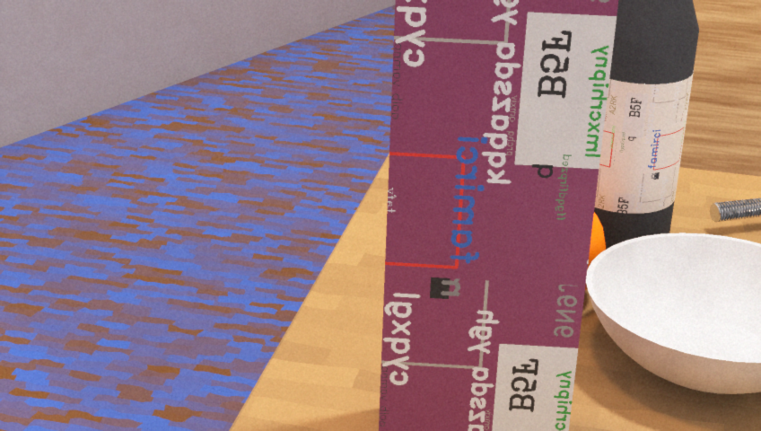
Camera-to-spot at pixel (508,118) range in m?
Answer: About 0.456m
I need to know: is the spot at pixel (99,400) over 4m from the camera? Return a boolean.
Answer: False
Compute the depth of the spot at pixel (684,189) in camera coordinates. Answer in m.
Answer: About 0.836m
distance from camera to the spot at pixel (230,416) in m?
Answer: About 2.129m
